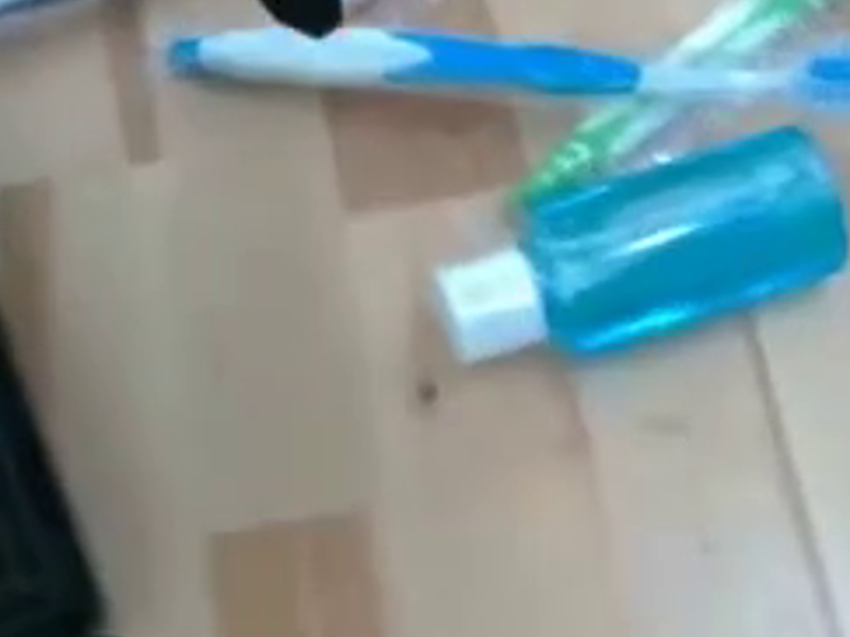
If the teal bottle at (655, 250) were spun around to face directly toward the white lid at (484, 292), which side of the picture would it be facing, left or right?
left
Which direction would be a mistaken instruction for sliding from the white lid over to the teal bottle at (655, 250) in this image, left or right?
left
